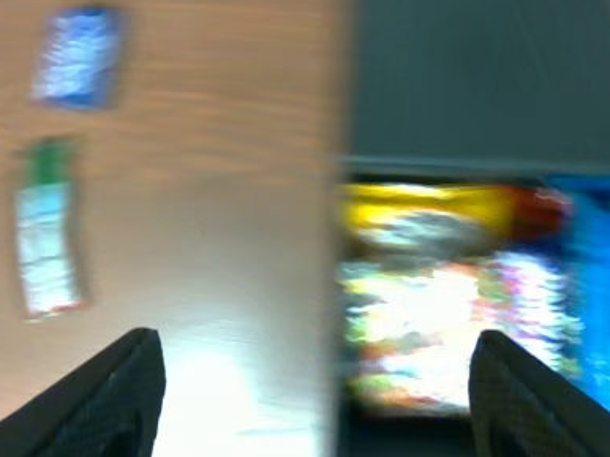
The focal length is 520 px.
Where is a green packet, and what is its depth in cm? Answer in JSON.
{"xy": [46, 266], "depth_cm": 41.3}
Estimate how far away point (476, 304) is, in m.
0.323
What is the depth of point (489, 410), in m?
0.085
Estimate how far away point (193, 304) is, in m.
0.400
